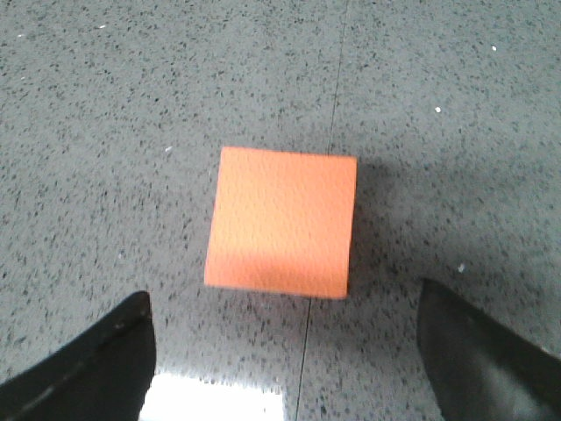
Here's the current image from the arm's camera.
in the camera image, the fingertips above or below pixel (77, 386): above
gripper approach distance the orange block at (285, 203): 77 mm
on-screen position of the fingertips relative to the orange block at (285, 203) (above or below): below
